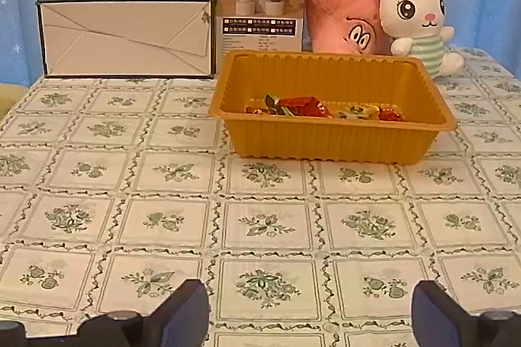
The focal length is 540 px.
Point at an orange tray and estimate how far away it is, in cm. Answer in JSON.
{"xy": [390, 81], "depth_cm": 76.0}
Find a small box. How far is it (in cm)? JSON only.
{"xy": [104, 26], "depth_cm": 76.0}
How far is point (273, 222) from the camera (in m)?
0.536
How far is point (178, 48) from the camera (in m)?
0.790
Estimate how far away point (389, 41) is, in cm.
87.6
